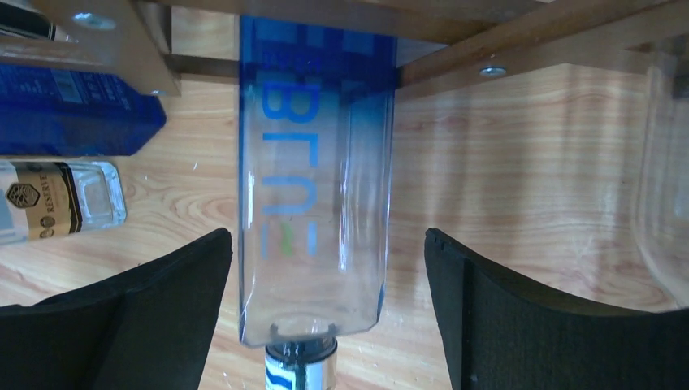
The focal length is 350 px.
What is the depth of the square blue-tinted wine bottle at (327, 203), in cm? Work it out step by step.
True size ≈ 5.8 cm
Edges: (239, 202), (388, 205)
Size in the image = √((388 − 239)² + (205 − 202)²) = 149 px
Distance from the camera = focal length × true size / size in the image = 350 × 5.8 / 149 = 13.6 cm
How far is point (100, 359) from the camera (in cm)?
6.9
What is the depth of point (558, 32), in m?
0.083
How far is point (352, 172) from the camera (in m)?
0.131
